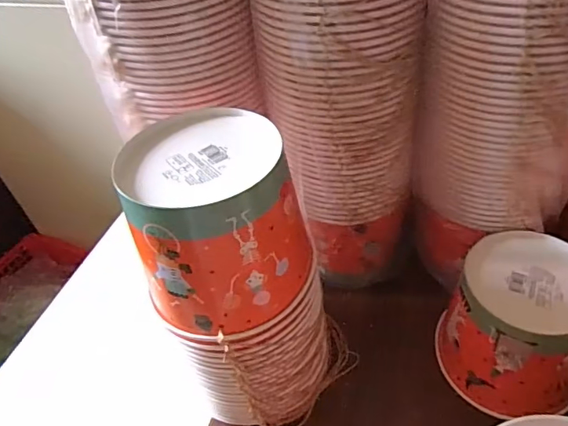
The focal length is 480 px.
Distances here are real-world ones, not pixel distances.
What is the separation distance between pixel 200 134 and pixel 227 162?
0.051 meters

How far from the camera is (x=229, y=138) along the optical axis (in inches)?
16.01

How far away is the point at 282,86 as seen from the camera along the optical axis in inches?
18.36

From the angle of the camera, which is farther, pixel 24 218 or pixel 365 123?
pixel 24 218

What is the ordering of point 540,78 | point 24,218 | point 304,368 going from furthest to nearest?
point 24,218 > point 304,368 > point 540,78

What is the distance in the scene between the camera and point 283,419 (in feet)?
1.683

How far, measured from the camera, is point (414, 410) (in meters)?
0.509

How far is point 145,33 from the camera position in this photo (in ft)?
1.452

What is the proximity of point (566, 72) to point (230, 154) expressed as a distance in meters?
0.284

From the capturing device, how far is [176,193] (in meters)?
0.365

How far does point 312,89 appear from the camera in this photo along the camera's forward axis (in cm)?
43.7

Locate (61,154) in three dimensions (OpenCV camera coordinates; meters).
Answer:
(-0.587, -0.155, 1.317)

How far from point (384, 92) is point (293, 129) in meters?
0.101

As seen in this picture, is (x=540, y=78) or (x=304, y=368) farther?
(x=304, y=368)

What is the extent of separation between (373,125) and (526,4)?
0.169 m

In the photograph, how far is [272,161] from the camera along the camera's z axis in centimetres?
36.5

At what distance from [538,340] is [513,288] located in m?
0.058

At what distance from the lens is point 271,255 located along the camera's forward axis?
1.267 feet

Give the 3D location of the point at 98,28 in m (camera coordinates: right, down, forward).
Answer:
(-0.171, -0.172, 0.457)

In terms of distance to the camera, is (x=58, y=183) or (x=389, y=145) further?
(x=58, y=183)

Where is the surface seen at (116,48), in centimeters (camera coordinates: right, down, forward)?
(-16.1, -15.9, 47.3)

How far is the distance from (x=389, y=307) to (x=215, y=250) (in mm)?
339

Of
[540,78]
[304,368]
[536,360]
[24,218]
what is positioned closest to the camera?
[540,78]
